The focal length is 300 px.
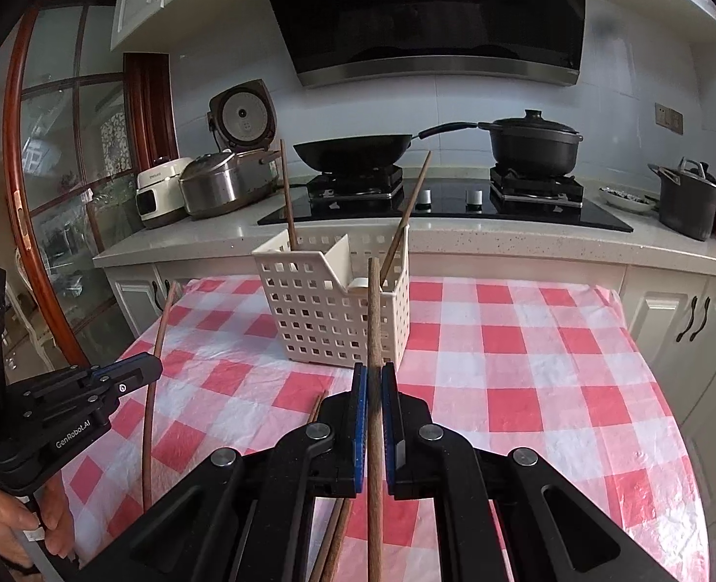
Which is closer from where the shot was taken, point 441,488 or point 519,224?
point 441,488

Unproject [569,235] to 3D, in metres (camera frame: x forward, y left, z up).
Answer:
(0.399, -0.344, 0.094)

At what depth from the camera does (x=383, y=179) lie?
671 mm

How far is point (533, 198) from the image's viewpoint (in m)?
0.57

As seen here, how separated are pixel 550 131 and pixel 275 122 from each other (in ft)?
2.81

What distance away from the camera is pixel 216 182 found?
2.504ft

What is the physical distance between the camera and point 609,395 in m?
0.23

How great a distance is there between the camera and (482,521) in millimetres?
45

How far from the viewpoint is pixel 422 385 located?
0.30m

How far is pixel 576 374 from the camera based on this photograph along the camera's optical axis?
270mm

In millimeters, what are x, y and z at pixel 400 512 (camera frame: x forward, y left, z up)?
(186, -31, -172)

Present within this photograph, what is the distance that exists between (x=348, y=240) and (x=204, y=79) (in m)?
1.25

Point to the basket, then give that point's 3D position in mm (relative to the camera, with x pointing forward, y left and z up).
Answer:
(322, 308), at (304, 36, -18)

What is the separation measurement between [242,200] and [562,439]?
3.029 feet

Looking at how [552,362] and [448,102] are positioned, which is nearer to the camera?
[552,362]

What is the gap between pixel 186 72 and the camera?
36.71 inches

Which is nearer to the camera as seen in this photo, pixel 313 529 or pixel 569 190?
pixel 313 529

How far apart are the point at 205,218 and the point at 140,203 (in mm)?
330
